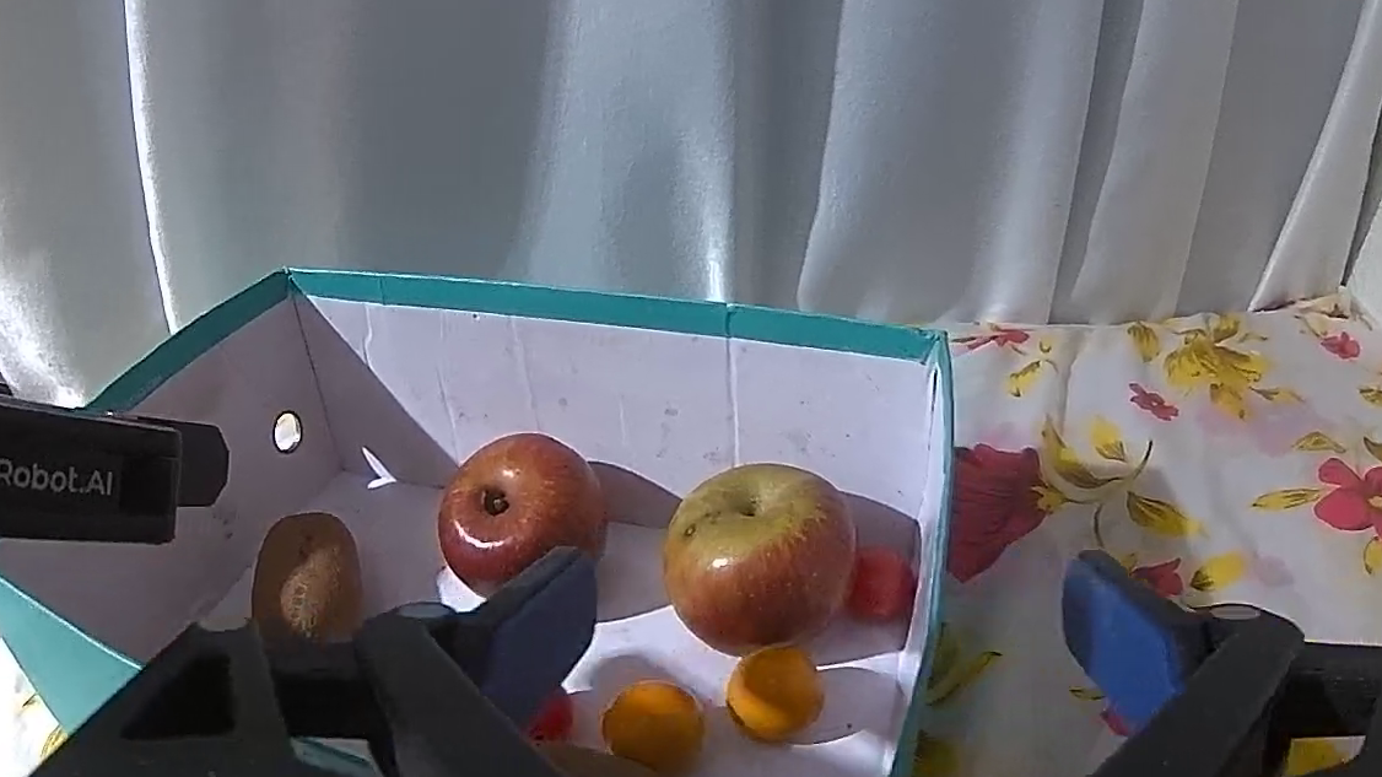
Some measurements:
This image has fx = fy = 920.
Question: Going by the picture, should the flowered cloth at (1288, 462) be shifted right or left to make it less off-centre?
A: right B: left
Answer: B

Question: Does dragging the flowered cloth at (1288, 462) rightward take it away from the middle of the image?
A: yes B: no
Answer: A

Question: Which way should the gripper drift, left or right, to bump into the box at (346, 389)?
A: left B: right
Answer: A

